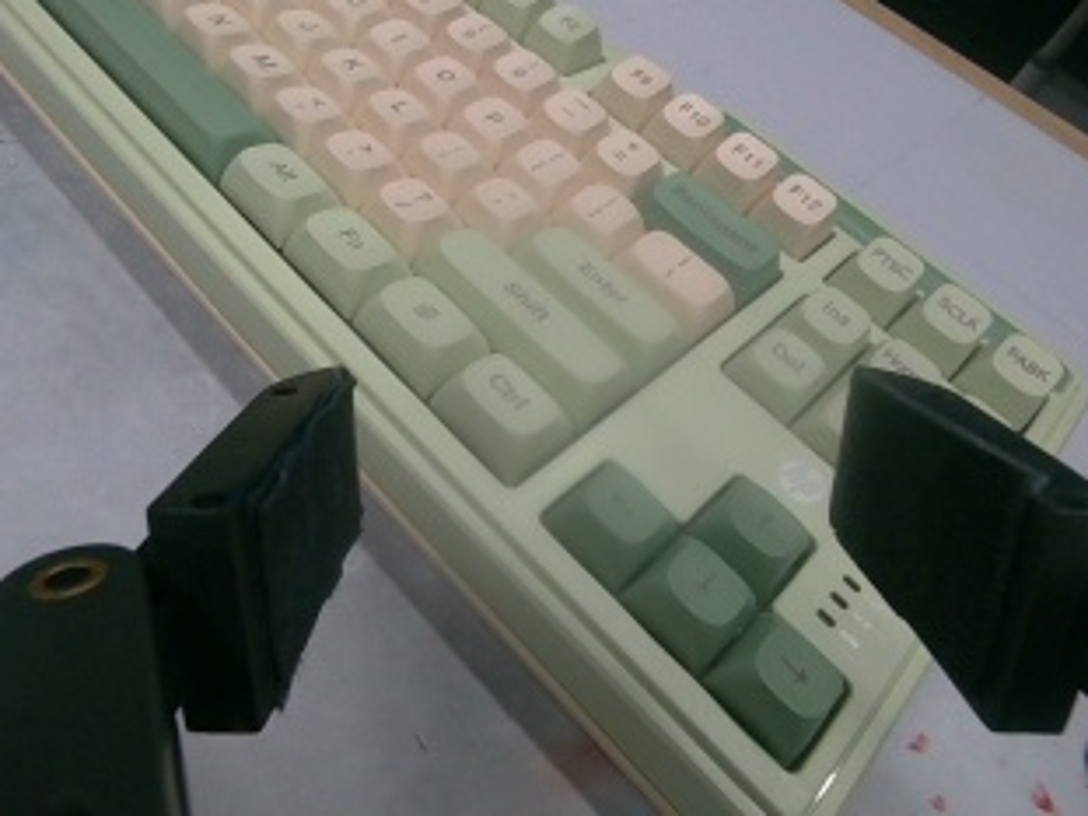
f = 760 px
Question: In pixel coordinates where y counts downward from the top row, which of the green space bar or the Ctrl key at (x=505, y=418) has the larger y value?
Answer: the Ctrl key

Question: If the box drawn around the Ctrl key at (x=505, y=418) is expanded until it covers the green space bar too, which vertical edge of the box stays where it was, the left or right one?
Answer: right

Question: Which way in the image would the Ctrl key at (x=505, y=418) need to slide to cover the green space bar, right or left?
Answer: left

